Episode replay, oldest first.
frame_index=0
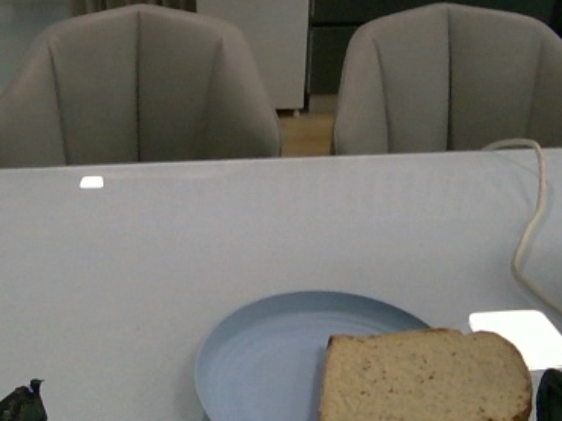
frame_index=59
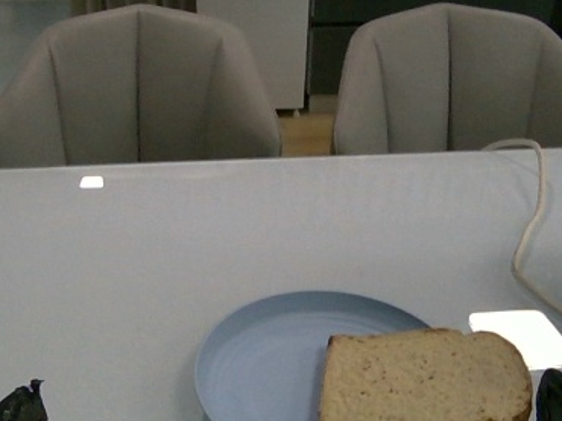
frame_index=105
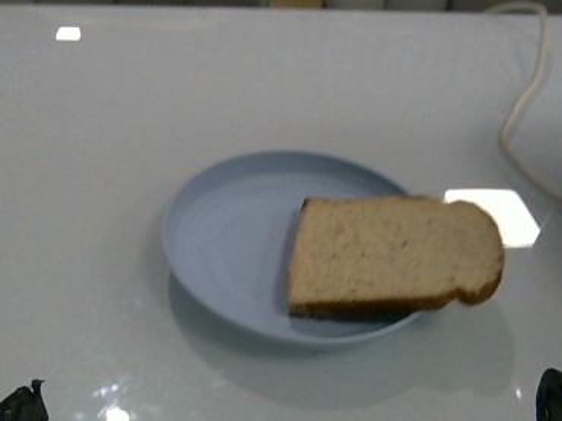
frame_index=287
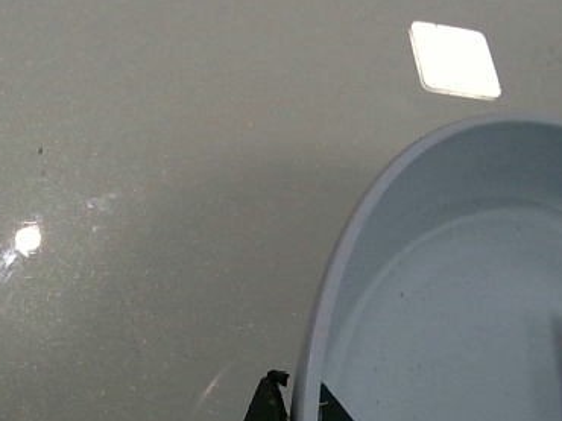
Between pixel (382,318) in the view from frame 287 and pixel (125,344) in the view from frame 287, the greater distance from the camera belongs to pixel (125,344) in the view from frame 287.
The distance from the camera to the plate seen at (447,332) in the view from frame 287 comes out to 14.2 centimetres.
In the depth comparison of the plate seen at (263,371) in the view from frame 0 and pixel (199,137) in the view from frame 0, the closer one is the plate seen at (263,371) in the view from frame 0.
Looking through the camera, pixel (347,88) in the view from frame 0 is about 98.6 centimetres away.
